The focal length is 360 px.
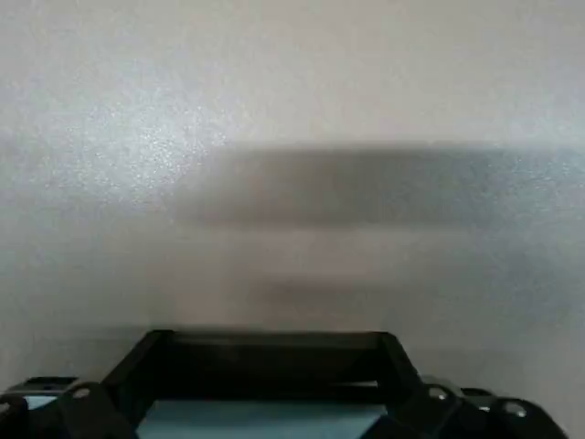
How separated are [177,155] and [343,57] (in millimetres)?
71

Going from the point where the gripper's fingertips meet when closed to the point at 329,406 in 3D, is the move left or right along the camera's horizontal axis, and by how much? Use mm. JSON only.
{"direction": "right", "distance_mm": 22}

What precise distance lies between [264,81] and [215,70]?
18 millimetres

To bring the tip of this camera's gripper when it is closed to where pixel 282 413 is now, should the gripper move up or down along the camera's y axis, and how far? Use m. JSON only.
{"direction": "down", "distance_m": 0.021}

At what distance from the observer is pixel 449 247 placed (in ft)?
0.452

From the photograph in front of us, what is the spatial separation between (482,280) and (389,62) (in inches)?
3.58

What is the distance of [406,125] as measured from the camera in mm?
131

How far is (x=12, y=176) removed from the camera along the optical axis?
13.2cm

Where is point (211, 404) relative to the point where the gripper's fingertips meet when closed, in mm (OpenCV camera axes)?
(-23, 19, -20)

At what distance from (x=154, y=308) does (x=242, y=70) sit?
98 millimetres

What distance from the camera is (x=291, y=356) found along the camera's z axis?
133 mm

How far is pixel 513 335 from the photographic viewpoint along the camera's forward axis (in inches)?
5.64

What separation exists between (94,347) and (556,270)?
188 mm

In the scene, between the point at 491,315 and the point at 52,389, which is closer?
the point at 52,389

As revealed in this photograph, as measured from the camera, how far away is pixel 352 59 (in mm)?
128

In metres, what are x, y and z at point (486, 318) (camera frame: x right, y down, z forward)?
(0.078, 0.038, 0.142)

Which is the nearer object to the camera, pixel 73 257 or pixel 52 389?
pixel 52 389

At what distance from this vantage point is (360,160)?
13.4cm

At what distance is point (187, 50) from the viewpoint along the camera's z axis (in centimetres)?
12.7

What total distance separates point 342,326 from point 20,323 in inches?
5.08

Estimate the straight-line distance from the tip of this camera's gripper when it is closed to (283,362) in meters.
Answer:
0.023

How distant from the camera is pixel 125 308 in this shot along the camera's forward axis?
0.140 m

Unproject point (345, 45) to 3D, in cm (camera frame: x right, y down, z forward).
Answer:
(1.8, -6.5, 12.7)

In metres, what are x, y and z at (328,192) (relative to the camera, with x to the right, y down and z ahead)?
(0.013, -0.012, 0.135)
